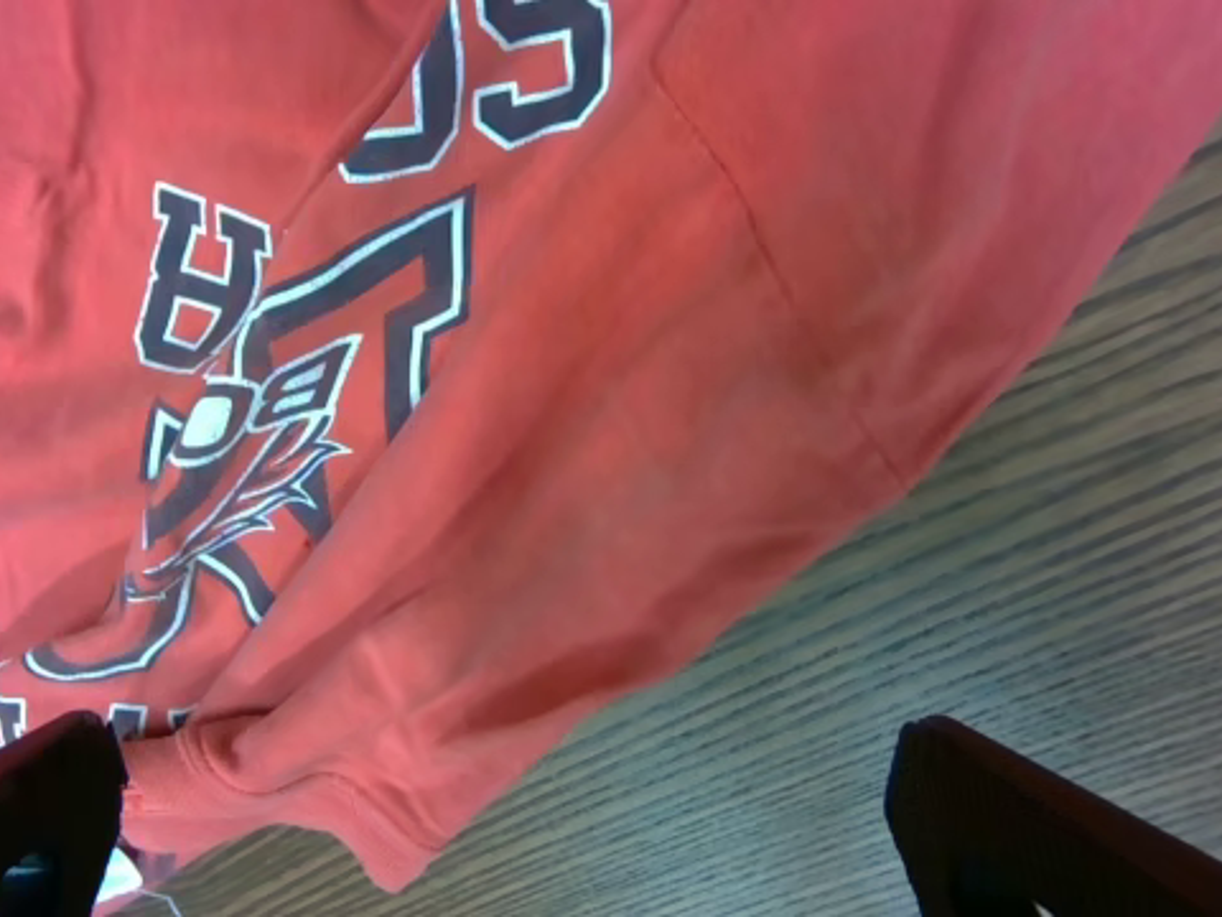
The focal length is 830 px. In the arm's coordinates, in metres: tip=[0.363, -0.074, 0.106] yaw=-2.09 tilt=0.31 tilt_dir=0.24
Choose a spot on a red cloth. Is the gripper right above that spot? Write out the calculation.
Red cloth: at (724, 250)
Where the gripper would land: (603, 510)
Gap right in the image: about 0.025 m
Gap up in the image: about 0.061 m
Image right, in the arm's axes = (cos(yaw), sin(yaw)) = (cos(-2.09), sin(-2.09)) = (-0.496, -0.868)
Image up, in the arm's axes = (-sin(yaw), cos(yaw)) = (0.868, -0.496)
Move = gap right * image right + gap up * image up = 0.025 * (-0.496, -0.868) + 0.061 * (0.868, -0.496) = (0.041, -0.052) m
New position = tip + move = (0.363, -0.074) + (0.041, -0.052) = (0.404, -0.126) m
Length of the move = sqrt(0.041^2 + (-0.052)^2) = 0.066 m
Lined up (within 0.02 m)? 0.066 >= 0.02, so no
